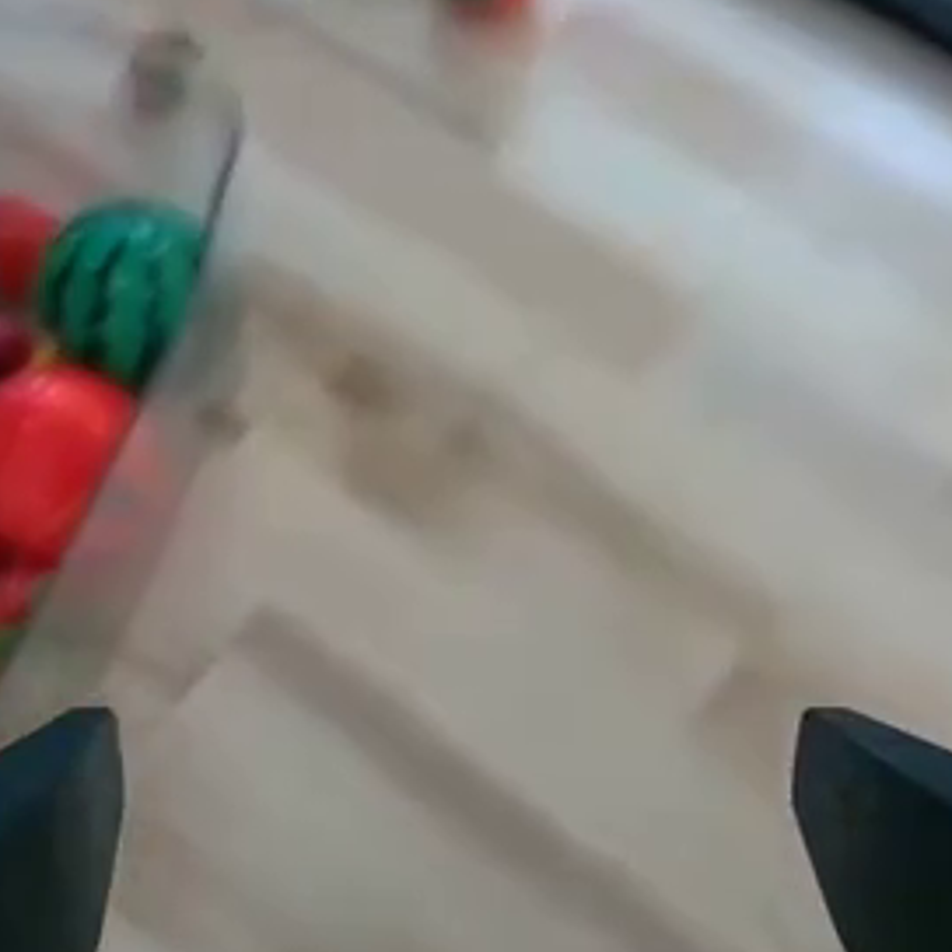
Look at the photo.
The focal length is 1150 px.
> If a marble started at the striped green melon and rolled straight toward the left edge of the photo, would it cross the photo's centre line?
No
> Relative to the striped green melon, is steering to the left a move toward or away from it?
Toward
